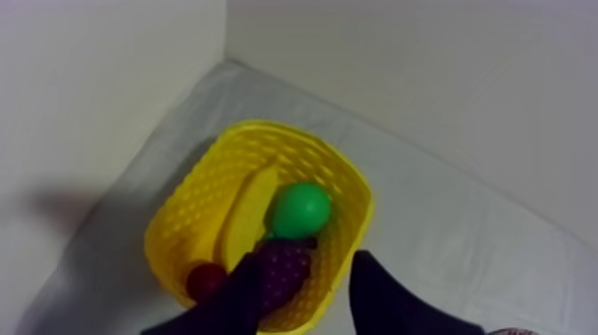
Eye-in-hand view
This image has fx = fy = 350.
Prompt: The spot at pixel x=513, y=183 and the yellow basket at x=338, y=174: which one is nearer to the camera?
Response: The yellow basket at x=338, y=174.

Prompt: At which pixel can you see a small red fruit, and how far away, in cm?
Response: x=205, y=279, 33.0 centimeters

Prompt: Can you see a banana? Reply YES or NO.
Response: YES.

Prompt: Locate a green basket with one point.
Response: I can't spot any green basket.

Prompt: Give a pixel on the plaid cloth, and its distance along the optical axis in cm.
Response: I don't see the plaid cloth anywhere in the frame.

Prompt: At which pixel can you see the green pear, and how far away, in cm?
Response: x=301, y=209, 40.1 centimeters

